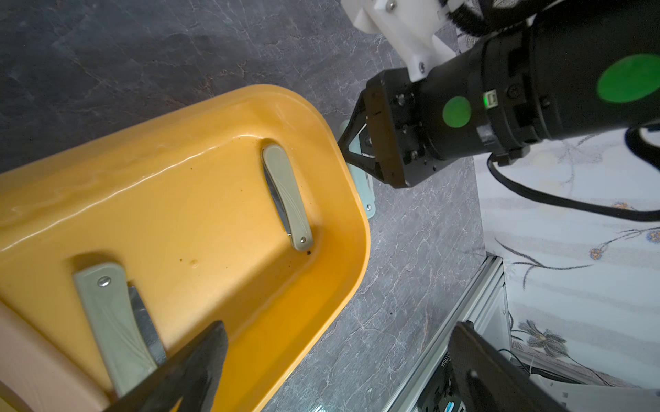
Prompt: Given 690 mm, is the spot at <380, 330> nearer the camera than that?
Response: yep

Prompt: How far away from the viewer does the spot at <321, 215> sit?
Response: 231 mm

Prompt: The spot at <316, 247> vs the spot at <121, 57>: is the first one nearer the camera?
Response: nope

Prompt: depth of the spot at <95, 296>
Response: 136 mm

